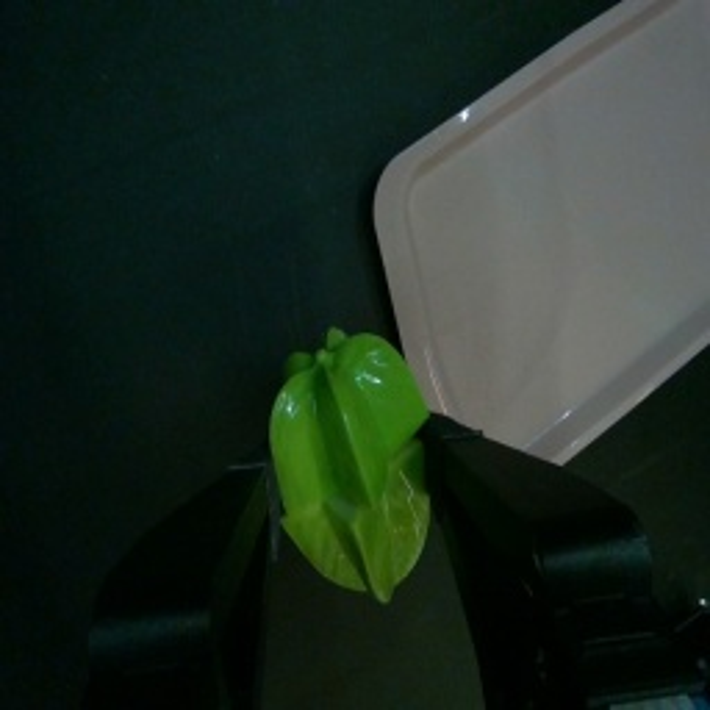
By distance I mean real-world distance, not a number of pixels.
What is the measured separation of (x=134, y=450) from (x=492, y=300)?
16.6cm

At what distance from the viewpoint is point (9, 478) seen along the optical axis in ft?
0.554

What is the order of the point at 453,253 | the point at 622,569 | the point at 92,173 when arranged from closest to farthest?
1. the point at 622,569
2. the point at 92,173
3. the point at 453,253

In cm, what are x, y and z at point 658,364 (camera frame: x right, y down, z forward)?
(16.5, 0.3, 23.5)

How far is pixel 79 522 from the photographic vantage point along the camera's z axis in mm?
179

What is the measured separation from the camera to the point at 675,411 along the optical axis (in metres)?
0.250

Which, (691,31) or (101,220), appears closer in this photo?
(101,220)

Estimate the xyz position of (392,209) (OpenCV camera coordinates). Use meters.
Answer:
(0.015, -0.047, 0.184)

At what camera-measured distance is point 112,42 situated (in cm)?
15.2

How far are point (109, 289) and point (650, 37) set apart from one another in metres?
0.253

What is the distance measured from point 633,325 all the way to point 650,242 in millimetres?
33

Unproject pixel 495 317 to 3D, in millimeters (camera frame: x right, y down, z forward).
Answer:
(66, -15, 208)

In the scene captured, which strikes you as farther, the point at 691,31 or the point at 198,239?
the point at 691,31

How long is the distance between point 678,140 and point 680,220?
0.031 m

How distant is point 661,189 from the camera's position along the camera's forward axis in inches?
8.62

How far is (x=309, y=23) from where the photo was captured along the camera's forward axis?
0.546ft

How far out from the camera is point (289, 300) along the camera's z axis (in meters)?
0.183

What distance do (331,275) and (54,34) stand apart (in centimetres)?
11.5

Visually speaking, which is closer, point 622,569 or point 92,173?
point 622,569

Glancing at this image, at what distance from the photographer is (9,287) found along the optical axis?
6.19 inches

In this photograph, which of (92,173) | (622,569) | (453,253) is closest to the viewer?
(622,569)

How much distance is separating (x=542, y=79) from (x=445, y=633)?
0.700 ft

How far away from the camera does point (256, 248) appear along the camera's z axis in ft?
0.577
